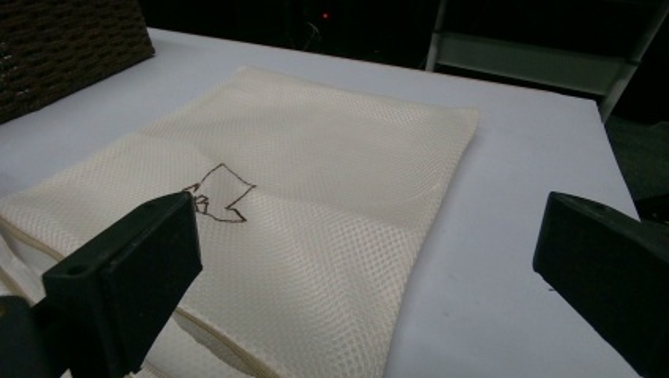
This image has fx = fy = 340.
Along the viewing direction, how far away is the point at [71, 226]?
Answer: about 23.0 cm
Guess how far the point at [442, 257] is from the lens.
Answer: about 21.9 cm
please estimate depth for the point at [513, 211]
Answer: about 25.2 cm
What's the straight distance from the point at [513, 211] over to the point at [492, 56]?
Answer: about 144.1 cm
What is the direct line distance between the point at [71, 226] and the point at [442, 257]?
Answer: about 24.7 cm
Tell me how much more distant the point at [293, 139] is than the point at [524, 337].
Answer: about 13.5 cm
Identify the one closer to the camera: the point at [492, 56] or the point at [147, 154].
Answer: the point at [147, 154]
